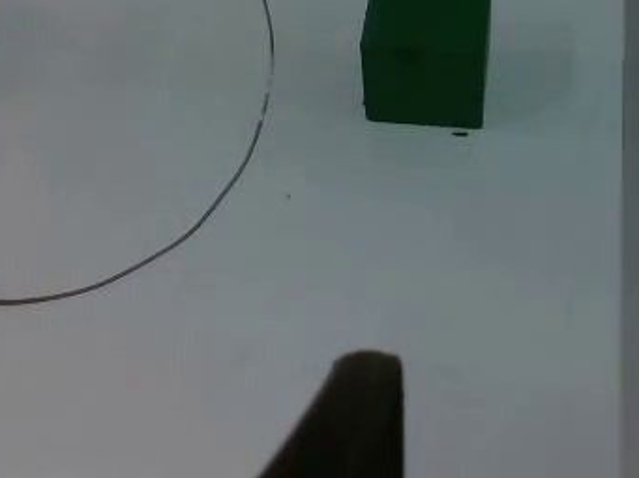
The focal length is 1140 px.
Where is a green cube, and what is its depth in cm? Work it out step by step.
Location: (428, 42)
Edge pixels: (360, 40), (487, 50)
Span in pixels = √((487 - 360)² + (50 - 40)²) = 127 px
True span ≈ 5.1 cm
Depth = focal length · true span / span in pixels = 1140 · 5.1 / 127 = 45.8 cm
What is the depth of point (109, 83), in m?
0.508
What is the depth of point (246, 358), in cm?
41.7
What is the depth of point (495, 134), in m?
0.487
